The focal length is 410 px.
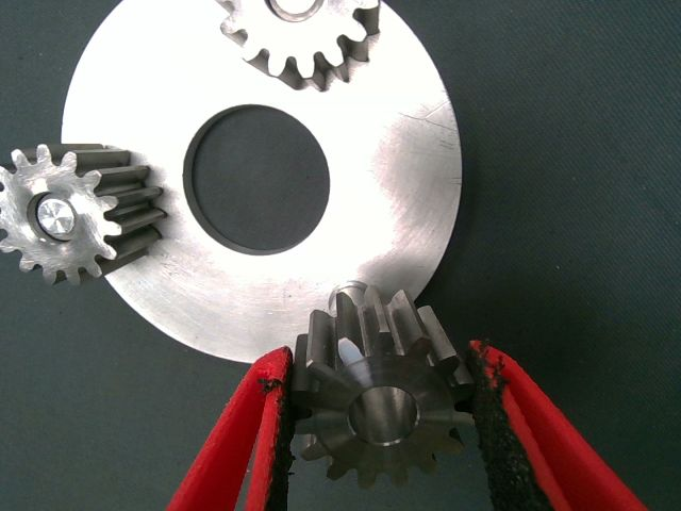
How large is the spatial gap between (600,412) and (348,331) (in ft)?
0.42

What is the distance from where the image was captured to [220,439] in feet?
0.22

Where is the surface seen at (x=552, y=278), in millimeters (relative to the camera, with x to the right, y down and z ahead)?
(75, 10, 148)

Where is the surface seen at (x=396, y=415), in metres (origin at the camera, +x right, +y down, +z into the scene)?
(0.011, 0.036, 0.089)

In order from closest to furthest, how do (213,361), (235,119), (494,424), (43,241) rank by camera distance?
1. (494,424)
2. (43,241)
3. (235,119)
4. (213,361)

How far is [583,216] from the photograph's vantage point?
0.14m

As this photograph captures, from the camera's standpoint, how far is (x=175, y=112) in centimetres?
13.4

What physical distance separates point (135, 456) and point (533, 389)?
173 mm

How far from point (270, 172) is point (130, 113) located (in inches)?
1.95

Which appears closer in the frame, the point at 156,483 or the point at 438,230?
the point at 438,230

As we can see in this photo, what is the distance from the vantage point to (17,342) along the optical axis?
16.6 centimetres

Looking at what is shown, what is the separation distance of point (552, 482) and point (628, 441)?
13.2 cm

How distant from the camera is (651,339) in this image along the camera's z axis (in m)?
0.15

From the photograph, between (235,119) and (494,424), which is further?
(235,119)

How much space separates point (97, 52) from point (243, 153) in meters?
0.06

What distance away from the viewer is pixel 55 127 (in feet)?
0.47

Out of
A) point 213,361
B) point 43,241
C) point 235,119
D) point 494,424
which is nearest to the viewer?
point 494,424

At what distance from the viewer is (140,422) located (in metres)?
0.17

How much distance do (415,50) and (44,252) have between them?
0.13 m

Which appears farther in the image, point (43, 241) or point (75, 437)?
point (75, 437)

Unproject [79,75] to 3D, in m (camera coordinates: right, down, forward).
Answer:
(-0.087, -0.057, 0.132)

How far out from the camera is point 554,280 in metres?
0.15

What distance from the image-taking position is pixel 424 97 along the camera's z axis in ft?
0.42
